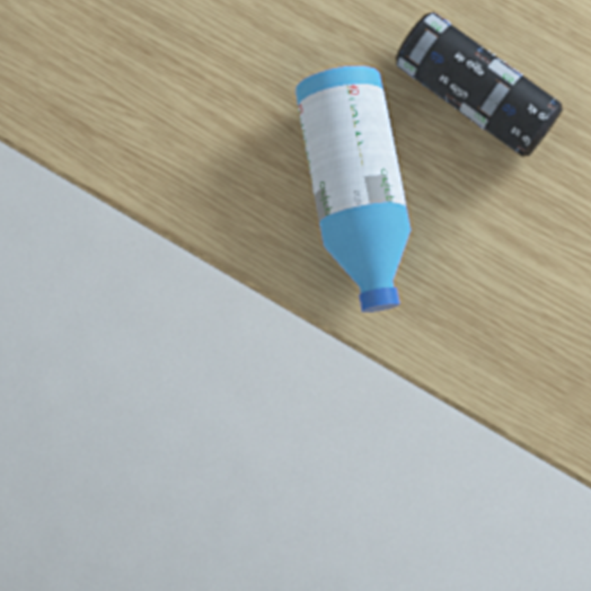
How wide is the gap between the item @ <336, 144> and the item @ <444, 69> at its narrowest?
19mm.
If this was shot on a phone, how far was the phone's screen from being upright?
80 degrees.
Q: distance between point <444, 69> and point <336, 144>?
109mm.
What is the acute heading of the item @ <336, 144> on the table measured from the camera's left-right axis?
80 degrees.
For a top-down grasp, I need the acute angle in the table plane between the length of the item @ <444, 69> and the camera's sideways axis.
38 degrees.
